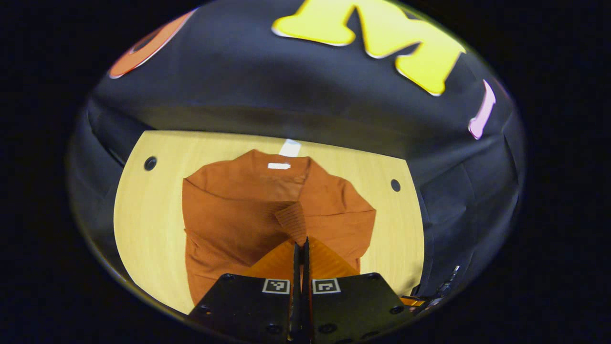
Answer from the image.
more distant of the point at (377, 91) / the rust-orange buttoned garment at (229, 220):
the rust-orange buttoned garment at (229, 220)
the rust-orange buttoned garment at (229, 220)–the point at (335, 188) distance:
278 mm
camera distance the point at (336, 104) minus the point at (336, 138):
-157 mm
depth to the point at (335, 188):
397 mm
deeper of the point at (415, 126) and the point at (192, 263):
the point at (415, 126)
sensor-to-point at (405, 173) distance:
508 mm
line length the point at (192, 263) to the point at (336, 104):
485 mm
